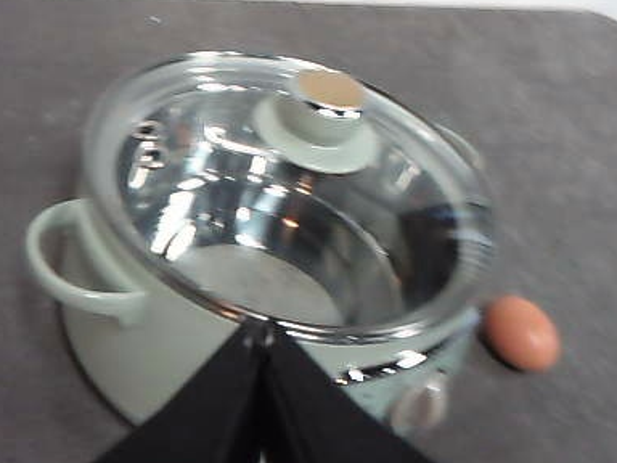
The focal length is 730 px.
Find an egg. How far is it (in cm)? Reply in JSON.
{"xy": [523, 335], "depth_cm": 50.8}
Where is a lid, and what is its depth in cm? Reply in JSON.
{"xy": [288, 196], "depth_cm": 52.4}
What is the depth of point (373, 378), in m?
0.342
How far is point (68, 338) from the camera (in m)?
0.458
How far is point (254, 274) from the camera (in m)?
0.513
